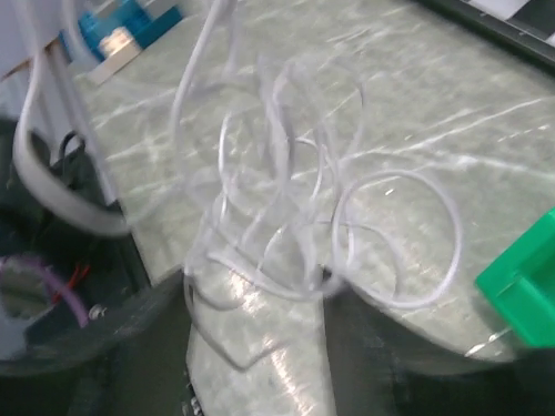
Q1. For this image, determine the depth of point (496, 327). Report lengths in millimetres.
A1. around 276 millimetres

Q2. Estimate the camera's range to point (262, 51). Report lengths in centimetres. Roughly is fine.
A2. around 44 centimetres

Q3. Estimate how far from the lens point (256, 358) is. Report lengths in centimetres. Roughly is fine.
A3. around 32 centimetres

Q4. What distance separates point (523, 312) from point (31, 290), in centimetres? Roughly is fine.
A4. around 40 centimetres

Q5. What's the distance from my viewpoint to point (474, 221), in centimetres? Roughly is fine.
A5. around 31 centimetres

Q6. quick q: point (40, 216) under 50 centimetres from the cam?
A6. yes

